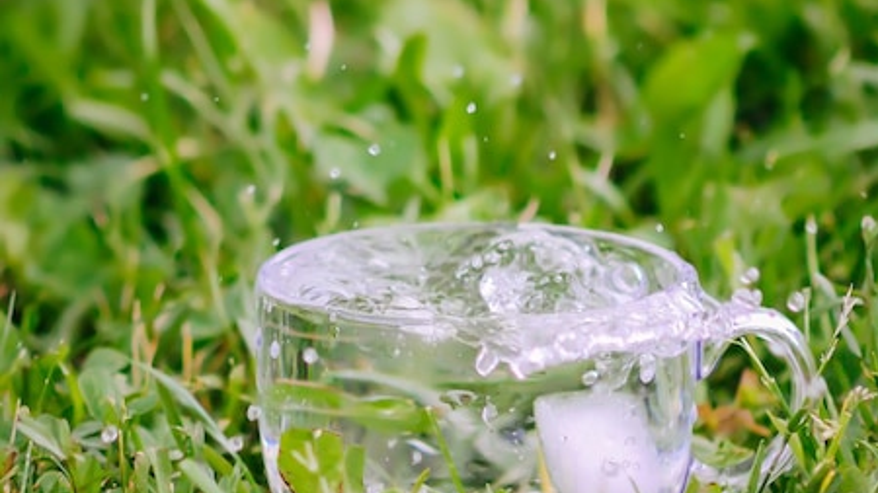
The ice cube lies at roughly 46.2 cm from the camera.
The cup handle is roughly 2.6 cm across.
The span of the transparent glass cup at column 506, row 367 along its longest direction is 11.1 cm.
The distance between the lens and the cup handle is 48.6 cm.
